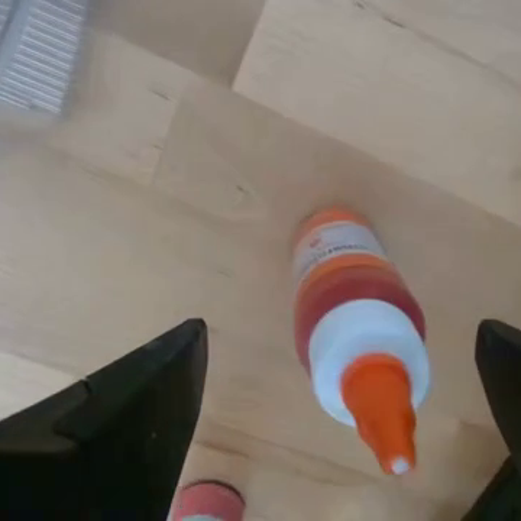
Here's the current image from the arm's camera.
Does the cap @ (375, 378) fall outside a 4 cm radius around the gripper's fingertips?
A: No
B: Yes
A
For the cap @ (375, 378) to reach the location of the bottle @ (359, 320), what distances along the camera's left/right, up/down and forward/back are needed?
left by 0.2 cm, then up by 1.1 cm, then forward by 1.1 cm
